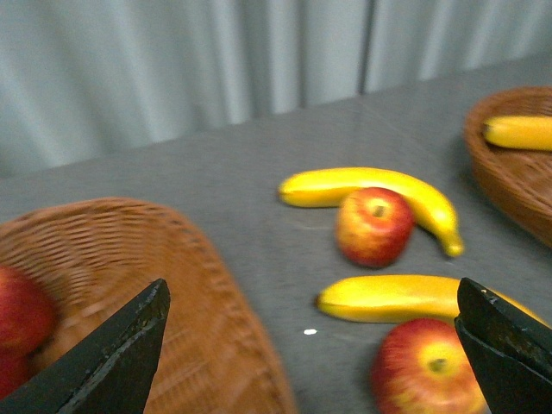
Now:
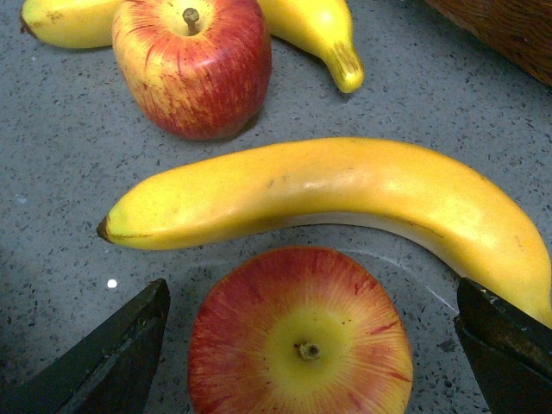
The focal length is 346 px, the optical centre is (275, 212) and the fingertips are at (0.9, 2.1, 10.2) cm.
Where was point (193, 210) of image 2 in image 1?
[370, 298]
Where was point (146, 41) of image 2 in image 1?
[359, 217]
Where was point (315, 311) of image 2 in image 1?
[443, 346]
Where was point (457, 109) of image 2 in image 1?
[523, 278]
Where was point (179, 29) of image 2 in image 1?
[374, 213]
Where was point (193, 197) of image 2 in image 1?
[371, 291]
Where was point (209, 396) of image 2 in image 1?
[396, 366]
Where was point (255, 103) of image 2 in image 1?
[401, 253]
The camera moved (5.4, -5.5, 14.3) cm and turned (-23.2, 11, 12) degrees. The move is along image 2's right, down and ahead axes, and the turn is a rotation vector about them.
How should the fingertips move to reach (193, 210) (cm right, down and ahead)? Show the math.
In image 1: (370, 298)
Lens distortion: small
With the camera's turn undone = (370, 298) rotated by (23.2, -11, -12) degrees = (301, 142)
Parallax in x = 301 - 193 = 108 px
Pixels from centre = 301 - 275 = 26 px
Depth = (focal length * move right - pixels from centre * move ahead) / parallax = (346 * 5.4 - 26 * 14.3) / 108 = (1868.4 - 371.8) / 108 = 1496.6 / 108 = 13.9 cm
Right of the camera = (x - centre x) * depth / focal length = (193 - 275) * 13.9 / 346 = -3.3 cm
Down from the camera = (y - centre y) * depth / focal length = (210 - 212) * 13.9 / 346 = -0.1 cm
From the fingertips = (right, down, depth) - fingertips = (-3.3, -0.1, 13.9) - (0.9, 2.1, 10.2) = (-4.2, -2.2, 3.7) cm
If I closed now, would that point be between the fingertips? no
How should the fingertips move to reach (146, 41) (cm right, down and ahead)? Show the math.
In image 1: (359, 217)
Lens distortion: small
With the camera's turn undone = (359, 217) rotated by (23.2, -11, -12) degrees = (279, 60)
Parallax in x = 279 - 146 = 133 px
Pixels from centre = 279 - 275 = 4 px
Depth = (focal length * move right - pixels from centre * move ahead) / parallax = (346 * 5.4 - 4 * 14.3) / 133 = (1868.4 - 57.2) / 133 = 1811.2 / 133 = 13.6 cm
Right of the camera ≈ -5.2 cm
Down from the camera ≈ -6.8 cm
From the fingertips = (right, down, depth) - fingertips = (-5.2, -6.8, 13.6) - (0.9, 2.1, 10.2) = (-6.1, -8.9, 3.4) cm
If I closed now, would that point be between the fingertips? no
